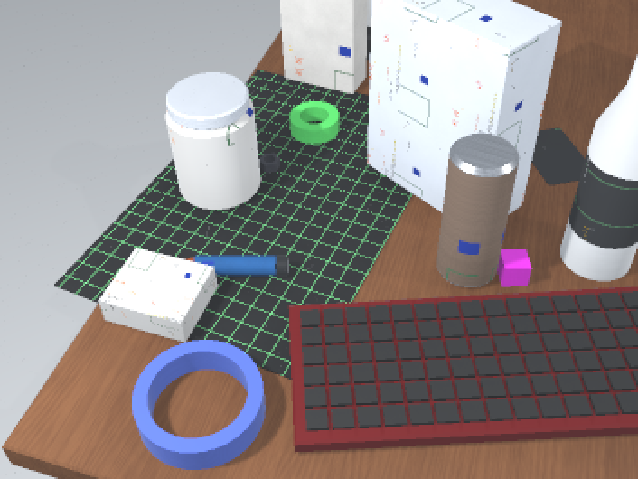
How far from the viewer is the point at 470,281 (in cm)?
65.0

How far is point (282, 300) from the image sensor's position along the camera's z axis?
0.652 meters

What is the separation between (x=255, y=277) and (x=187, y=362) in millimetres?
112

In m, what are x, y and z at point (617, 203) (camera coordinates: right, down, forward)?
(0.236, -0.029, 0.601)

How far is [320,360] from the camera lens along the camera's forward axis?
0.586m

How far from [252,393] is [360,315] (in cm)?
11.5

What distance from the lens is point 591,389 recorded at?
0.564 m

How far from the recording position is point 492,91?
59.7 centimetres

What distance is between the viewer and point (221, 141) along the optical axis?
2.209ft

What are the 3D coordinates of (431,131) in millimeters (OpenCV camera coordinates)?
(102, -99, 678)

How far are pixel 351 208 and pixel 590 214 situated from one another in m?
0.221

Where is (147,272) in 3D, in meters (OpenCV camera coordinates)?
(-0.149, 0.028, 0.643)

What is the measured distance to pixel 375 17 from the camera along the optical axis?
659 mm

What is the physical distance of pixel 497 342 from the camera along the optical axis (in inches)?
23.44

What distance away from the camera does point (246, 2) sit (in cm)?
279.1

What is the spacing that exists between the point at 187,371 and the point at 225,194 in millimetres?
190
